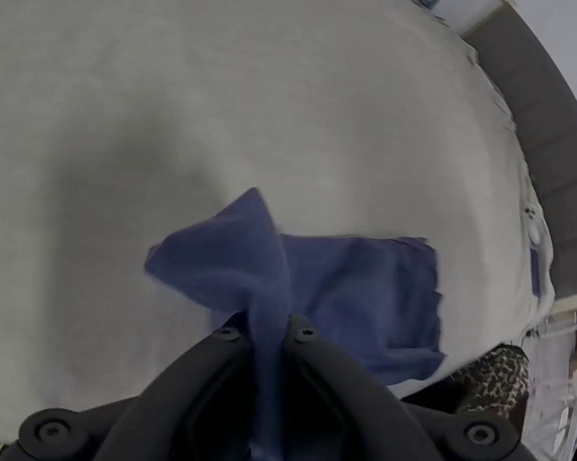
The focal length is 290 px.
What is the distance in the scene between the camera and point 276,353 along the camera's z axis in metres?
0.096

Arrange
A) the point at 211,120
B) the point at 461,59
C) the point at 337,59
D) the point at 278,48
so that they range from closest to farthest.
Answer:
1. the point at 211,120
2. the point at 278,48
3. the point at 337,59
4. the point at 461,59

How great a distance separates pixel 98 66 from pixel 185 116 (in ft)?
0.368

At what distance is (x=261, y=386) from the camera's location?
0.299 feet

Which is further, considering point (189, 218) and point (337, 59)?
point (337, 59)

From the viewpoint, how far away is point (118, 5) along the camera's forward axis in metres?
0.240

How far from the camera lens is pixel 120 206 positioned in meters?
0.217

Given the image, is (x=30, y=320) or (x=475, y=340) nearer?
(x=30, y=320)

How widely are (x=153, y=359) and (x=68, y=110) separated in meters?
0.234

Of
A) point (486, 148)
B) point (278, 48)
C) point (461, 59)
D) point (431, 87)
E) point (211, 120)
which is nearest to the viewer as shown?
point (211, 120)

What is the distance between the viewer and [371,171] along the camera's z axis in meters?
0.382

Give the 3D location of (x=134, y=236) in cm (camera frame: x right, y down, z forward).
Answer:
(-12.5, 0.8, 21.8)

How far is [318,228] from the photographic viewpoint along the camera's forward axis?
12.43 inches

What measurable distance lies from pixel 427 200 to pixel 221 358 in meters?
0.440

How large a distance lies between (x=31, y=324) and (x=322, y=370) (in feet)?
0.733

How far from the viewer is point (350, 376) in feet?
0.242

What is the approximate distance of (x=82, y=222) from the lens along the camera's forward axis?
19.8cm

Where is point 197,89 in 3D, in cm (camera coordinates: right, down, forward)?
(-9.7, -14.9, 27.5)

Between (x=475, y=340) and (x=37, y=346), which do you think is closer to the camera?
(x=37, y=346)

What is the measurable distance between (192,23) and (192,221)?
0.255 m

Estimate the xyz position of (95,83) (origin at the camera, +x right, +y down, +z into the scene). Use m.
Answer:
(-0.191, -0.140, 0.218)

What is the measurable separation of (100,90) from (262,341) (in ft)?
0.897

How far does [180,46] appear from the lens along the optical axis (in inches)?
10.80
